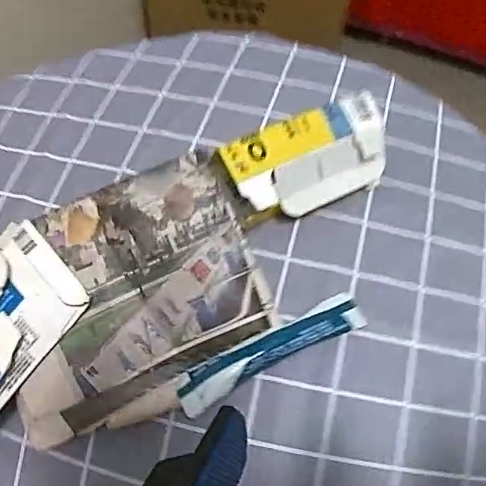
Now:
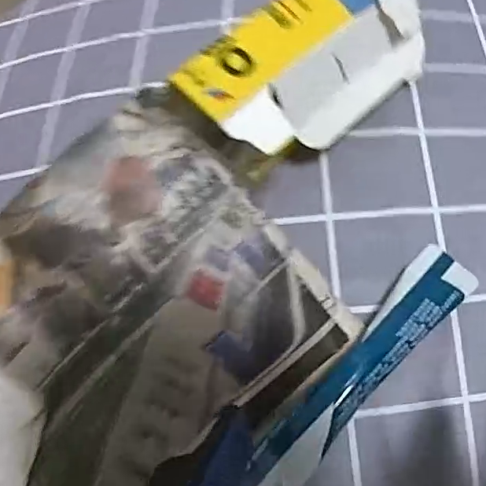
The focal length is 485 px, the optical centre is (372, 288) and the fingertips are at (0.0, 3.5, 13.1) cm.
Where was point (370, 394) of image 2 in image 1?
[273, 364]
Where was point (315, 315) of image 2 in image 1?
[255, 306]
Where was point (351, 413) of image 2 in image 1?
[258, 370]
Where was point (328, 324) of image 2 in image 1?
[260, 314]
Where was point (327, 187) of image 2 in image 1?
[292, 241]
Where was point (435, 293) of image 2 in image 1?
[332, 320]
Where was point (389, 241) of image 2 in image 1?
[319, 283]
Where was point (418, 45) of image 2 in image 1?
[380, 166]
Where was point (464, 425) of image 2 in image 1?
[330, 410]
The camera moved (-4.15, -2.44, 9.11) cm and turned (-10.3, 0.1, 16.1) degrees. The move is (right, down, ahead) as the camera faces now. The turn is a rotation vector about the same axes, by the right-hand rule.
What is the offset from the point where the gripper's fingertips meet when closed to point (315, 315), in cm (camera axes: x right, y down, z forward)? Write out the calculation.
Match in image 1: (255, 306)
Lens distortion: small
Without the rotation = (255, 306) rotated by (10.3, -0.1, -16.1) degrees = (251, 252)
Disparity in x = 251 - 315 = -64 px
Pixels from centre = 251 - 372 = -121 px
Depth = (focal length * move right - pixels from centre * move ahead) / disparity = (485 * (-4.15) - (-121) * 9.11) / (-64) = (-2012.75 - (-1102.31)) / (-64) = -910.44 / (-64) = 14.2 cm
Right of the camera = (x - centre x) * depth / focal length = (315 - 372) * 14.2 / 485 = -1.7 cm
Down from the camera = (y - centre y) * depth / focal length = (315 - 288) * 14.2 / 485 = 0.8 cm
From the fingertips = (right, down, depth) - fingertips = (-1.7, 0.8, 14.2) - (0.0, 3.5, 13.1) = (-1.7, -2.7, 1.1) cm
Between the fingers? no
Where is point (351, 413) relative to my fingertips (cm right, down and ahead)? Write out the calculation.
Match in image 1: (258, 370)
Lens distortion: small
Without the rotation = (258, 370) rotated by (10.3, -0.1, -16.1) degrees = (274, 311)
Disparity in y = 311 - 413 = -102 px
Pixels from centre = 311 - 288 = 23 px
Depth = (focal length * move down - pixels from centre * move ahead) / disparity = (485 * (-2.44) - 23 * 9.11) / (-102) = (-1183.4 - 209.53) / (-102) = -1392.93 / (-102) = 13.7 cm
Right of the camera = (x - centre x) * depth / focal length = (351 - 372) * 13.7 / 485 = -0.6 cm
Down from the camera = (y - centre y) * depth / focal length = (413 - 288) * 13.7 / 485 = 3.5 cm
From the fingertips = (right, down, depth) - fingertips = (-0.6, 3.5, 13.7) - (0.0, 3.5, 13.1) = (-0.6, 0.0, 0.6) cm
Between the fingers? maybe
